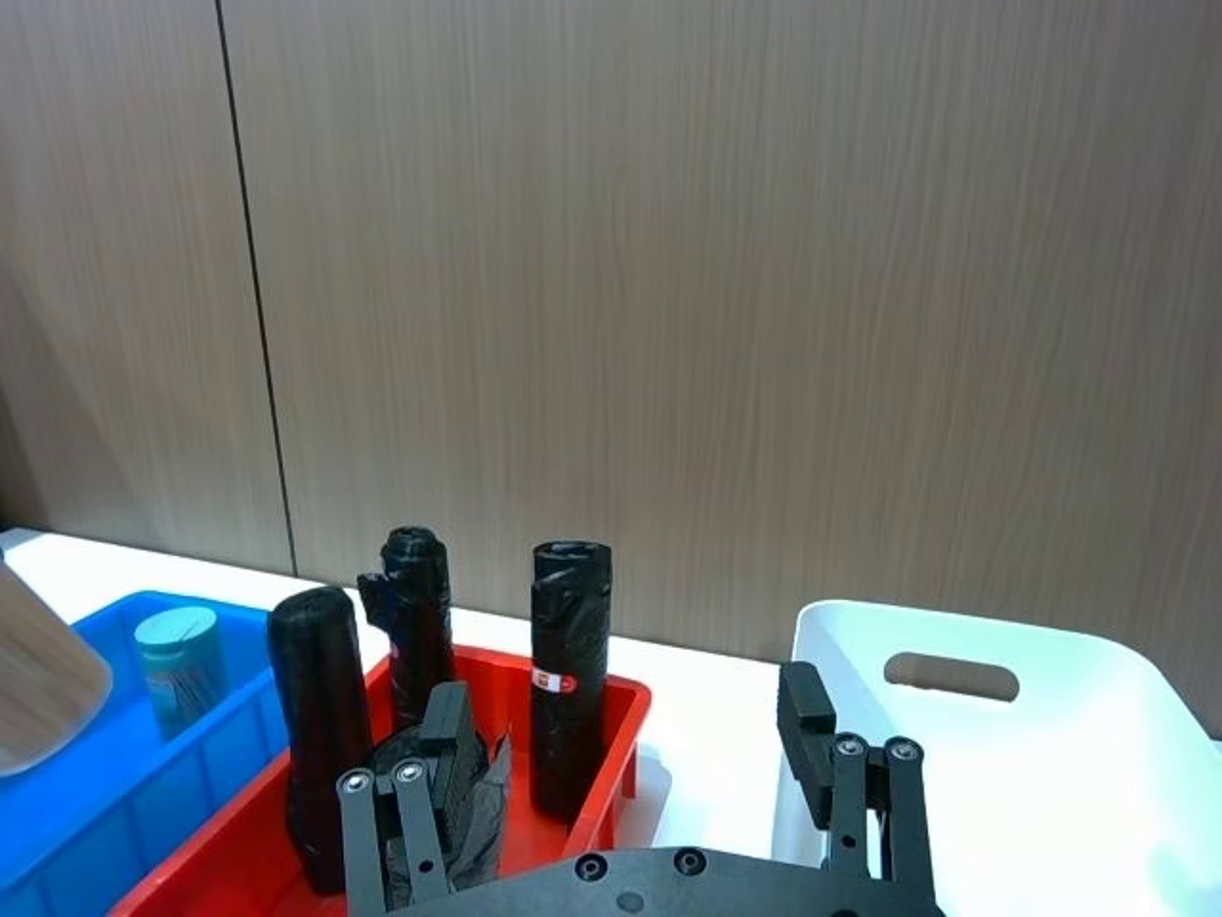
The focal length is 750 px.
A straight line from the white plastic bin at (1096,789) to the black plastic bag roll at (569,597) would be 0.330 meters long.
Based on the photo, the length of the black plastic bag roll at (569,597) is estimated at 0.164 meters.
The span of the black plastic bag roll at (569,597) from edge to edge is 0.041 meters.
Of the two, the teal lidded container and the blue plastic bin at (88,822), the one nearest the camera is the blue plastic bin.
